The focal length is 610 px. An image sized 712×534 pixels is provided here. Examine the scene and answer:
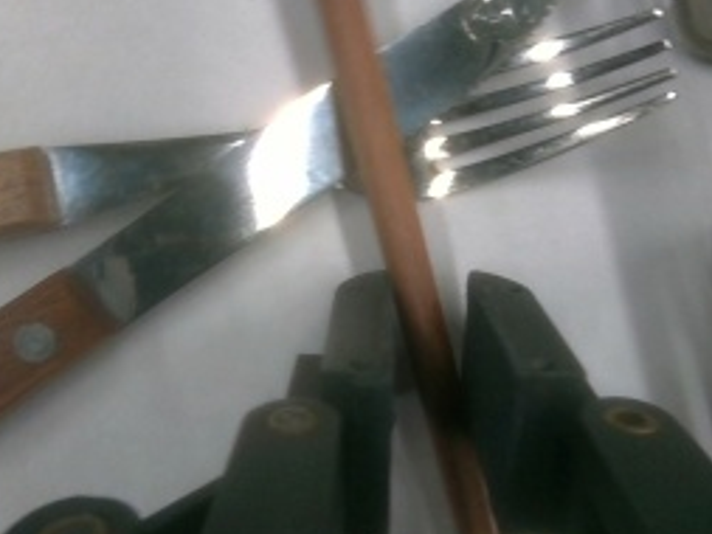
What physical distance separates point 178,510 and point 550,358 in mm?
45

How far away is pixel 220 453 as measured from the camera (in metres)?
0.107

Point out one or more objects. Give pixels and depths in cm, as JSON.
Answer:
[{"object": "wood-handled knife", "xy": [201, 212], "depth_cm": 10.1}, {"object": "thin brown wooden chopstick", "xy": [395, 223], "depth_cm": 9.1}]

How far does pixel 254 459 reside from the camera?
0.061 metres

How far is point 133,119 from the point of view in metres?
0.110

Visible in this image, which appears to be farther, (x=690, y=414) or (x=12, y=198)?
(x=690, y=414)

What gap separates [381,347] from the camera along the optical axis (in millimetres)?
75

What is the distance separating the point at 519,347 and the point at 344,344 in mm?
21

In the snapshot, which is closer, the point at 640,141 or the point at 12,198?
the point at 12,198

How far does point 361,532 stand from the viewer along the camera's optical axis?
2.84 inches

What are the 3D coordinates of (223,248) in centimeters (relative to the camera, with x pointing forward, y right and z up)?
(10.3, -2.2, 0.3)

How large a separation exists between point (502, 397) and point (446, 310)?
33 millimetres

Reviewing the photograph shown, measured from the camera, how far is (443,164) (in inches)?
4.42

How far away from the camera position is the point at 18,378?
3.68 inches

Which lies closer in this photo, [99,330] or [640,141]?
[99,330]

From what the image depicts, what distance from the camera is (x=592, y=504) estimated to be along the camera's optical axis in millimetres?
63

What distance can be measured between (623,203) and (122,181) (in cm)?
9.2

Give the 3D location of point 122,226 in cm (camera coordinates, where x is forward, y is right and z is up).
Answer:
(10.8, -4.1, 0.7)
